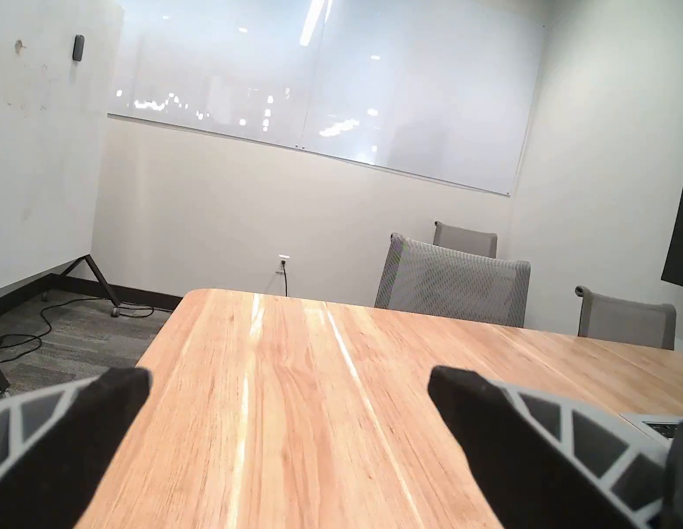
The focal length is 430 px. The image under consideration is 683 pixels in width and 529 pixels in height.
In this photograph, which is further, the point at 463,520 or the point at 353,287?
the point at 353,287

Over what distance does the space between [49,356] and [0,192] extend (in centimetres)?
84.1

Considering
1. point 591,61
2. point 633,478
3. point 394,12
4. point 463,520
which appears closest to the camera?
point 633,478

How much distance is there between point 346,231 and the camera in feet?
9.624

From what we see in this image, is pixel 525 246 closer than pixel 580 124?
No

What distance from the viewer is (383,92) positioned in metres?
2.799

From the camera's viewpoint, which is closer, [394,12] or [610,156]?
[610,156]

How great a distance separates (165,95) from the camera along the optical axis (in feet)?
8.518

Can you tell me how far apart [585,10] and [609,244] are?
1.512 m

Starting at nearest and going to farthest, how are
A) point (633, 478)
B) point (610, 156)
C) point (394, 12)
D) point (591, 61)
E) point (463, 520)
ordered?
point (633, 478), point (463, 520), point (610, 156), point (591, 61), point (394, 12)

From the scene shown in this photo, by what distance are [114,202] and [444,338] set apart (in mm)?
2511

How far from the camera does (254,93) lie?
2.678m

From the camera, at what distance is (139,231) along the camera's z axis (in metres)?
2.729

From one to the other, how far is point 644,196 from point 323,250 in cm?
184.2

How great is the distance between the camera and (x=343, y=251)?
2956mm

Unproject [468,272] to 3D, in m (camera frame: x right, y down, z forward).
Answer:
(0.402, 0.025, 1.362)

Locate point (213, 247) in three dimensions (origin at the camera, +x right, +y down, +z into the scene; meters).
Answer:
(-0.857, -0.114, 2.824)

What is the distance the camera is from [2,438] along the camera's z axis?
0.222 feet

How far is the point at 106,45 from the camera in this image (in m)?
2.142

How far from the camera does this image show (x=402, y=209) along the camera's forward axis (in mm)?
2959

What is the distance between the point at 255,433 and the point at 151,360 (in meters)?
0.199

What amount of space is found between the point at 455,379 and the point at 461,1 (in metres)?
3.308

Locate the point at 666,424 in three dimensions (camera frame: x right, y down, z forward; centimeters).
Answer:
(57.3, 27.8, 69.3)
